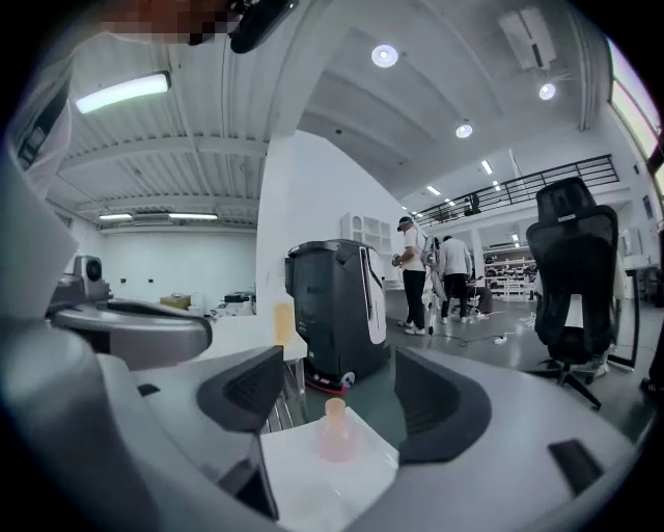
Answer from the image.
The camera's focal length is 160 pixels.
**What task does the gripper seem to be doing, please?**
It seems to be reaching to pick up or having just put down a small flask-like container.

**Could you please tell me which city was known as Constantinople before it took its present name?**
Istanbul

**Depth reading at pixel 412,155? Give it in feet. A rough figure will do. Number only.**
16

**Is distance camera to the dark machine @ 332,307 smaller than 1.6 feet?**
Nope.

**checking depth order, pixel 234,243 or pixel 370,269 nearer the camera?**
pixel 370,269

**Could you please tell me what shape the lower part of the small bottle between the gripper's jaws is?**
The lower part of the small bottle is rounded.

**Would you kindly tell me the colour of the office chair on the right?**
The office chair is black.

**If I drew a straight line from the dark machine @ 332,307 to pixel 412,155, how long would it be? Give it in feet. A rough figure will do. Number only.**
22

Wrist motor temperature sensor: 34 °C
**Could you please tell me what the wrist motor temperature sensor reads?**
The wrist motor temperature sensor reads 34 °C.

